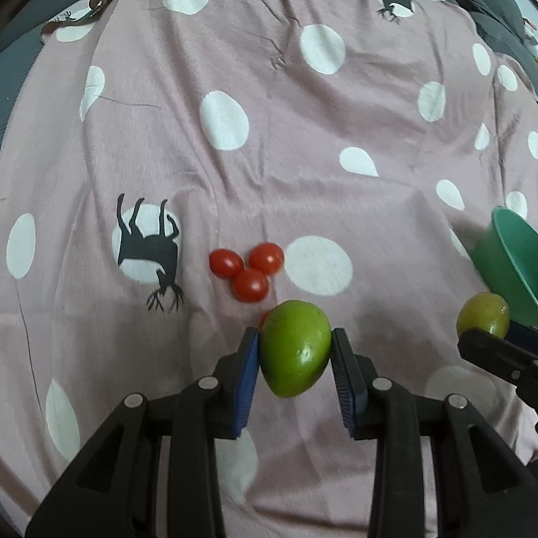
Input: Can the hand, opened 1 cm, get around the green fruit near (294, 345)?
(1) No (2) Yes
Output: (1) No
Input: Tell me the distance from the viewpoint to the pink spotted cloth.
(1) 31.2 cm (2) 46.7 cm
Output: (1) 31.2 cm
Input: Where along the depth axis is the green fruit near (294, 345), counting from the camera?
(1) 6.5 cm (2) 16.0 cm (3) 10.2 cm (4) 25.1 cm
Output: (3) 10.2 cm
